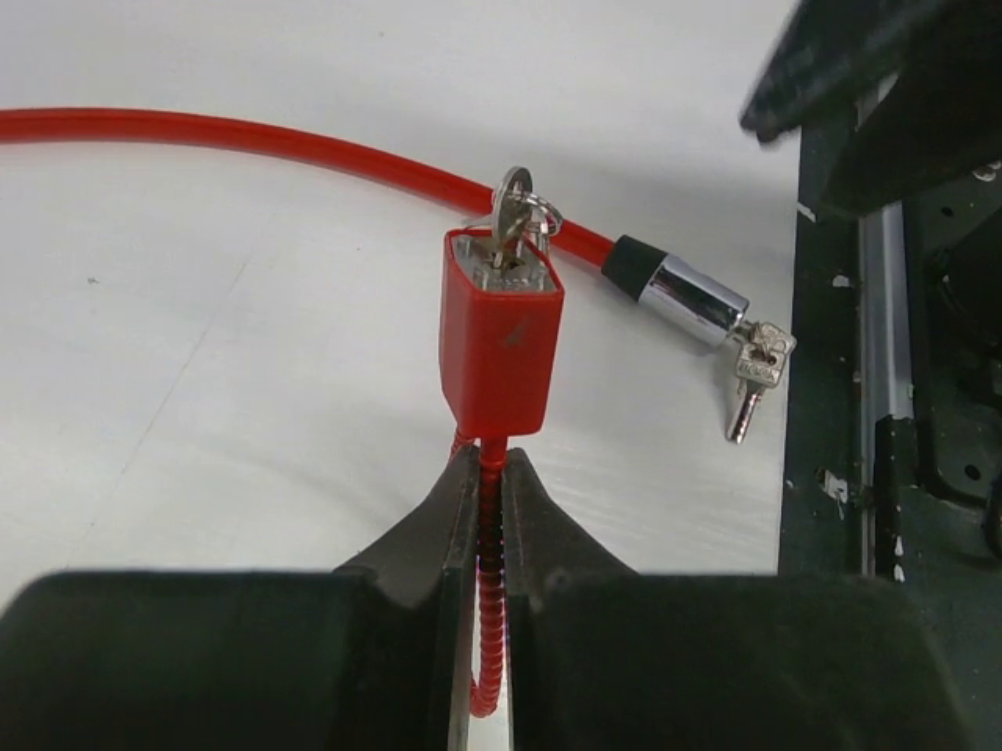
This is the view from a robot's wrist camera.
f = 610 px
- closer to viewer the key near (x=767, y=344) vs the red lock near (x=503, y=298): the red lock
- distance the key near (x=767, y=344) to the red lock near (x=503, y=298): 7.0 inches
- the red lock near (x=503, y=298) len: 1.4 inches
